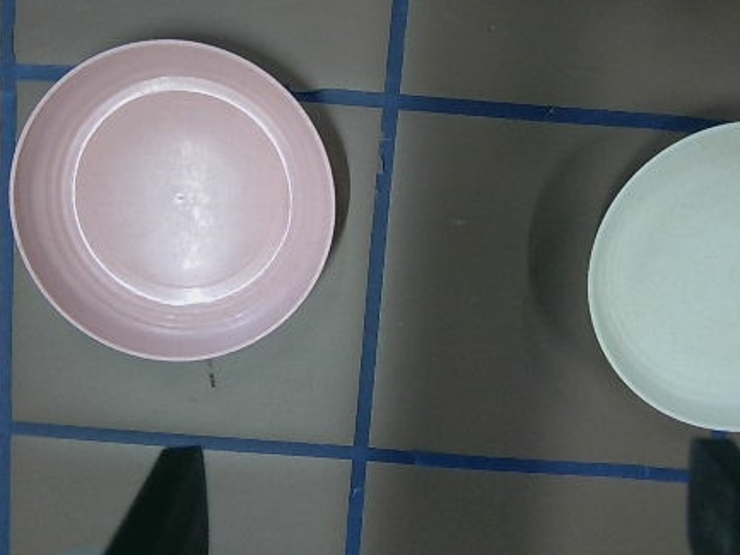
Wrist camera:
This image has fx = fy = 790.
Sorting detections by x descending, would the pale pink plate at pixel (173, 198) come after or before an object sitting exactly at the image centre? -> after
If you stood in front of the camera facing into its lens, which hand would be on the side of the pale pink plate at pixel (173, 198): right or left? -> right
